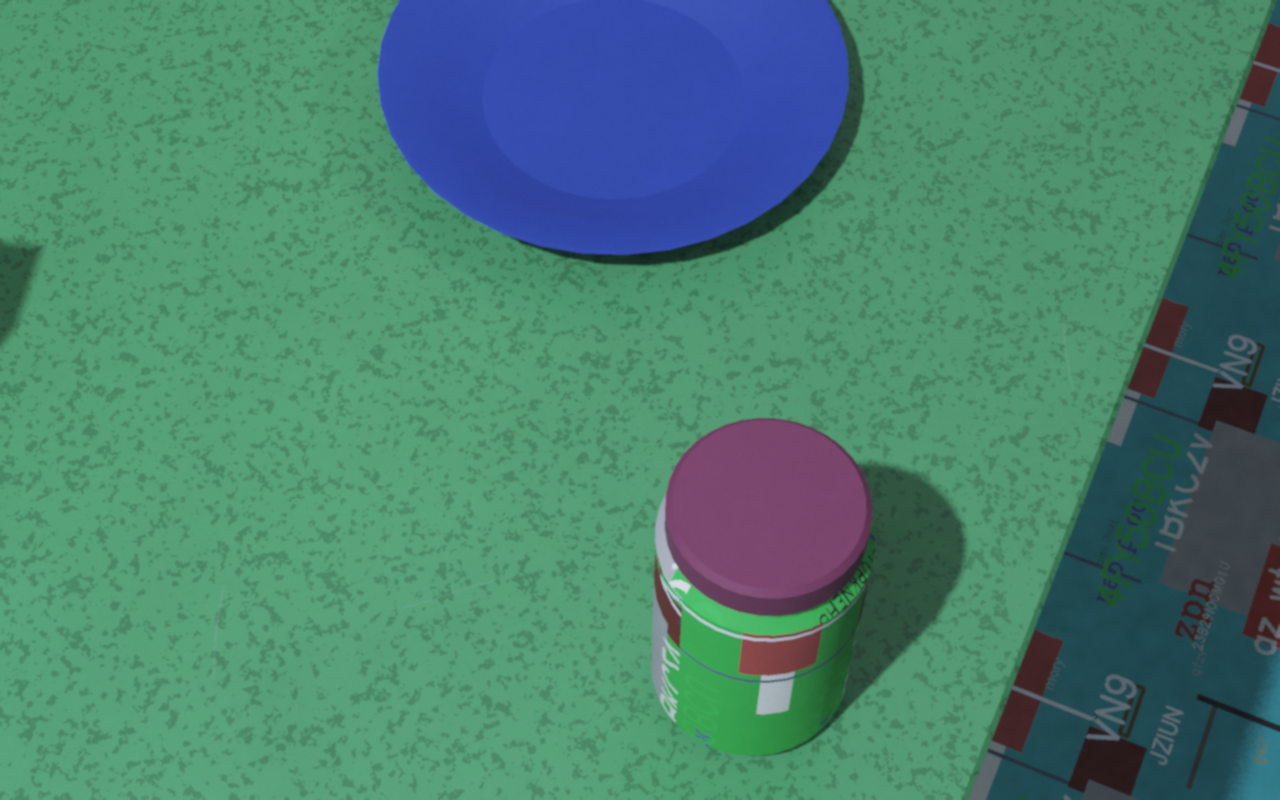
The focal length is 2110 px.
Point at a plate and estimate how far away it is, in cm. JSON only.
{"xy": [613, 112], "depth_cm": 82.4}
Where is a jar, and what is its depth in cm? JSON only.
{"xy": [759, 584], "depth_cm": 59.1}
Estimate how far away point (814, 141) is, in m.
0.797
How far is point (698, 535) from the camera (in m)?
0.599
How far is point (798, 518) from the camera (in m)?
0.602
